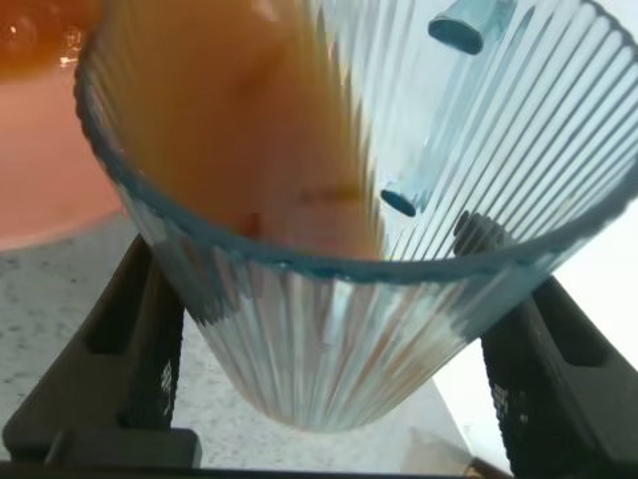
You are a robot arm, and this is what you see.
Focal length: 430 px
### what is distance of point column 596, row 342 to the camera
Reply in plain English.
The depth of point column 596, row 342 is 8.4 centimeters.

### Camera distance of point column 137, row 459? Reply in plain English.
In this image, the depth of point column 137, row 459 is roughly 5.9 centimeters.

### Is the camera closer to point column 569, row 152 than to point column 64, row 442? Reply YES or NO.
NO

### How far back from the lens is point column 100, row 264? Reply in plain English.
The scene depth at point column 100, row 264 is 19.5 centimeters.

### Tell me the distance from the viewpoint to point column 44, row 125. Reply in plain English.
Relative to the camera, point column 44, row 125 sits at a depth of 14.1 centimeters.

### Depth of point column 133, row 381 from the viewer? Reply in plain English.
The range from the camera to point column 133, row 381 is 7.1 centimeters.

